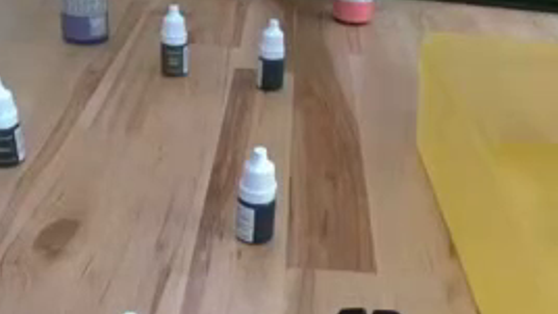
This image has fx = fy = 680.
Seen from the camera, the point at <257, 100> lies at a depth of 0.48 m.
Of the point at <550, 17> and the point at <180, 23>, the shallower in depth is the point at <180, 23>.
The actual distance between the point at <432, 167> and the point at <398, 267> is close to 0.09 m.
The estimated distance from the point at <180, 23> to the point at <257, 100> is 0.08 m.
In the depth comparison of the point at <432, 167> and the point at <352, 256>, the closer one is the point at <352, 256>.
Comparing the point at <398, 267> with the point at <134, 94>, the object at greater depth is the point at <134, 94>.
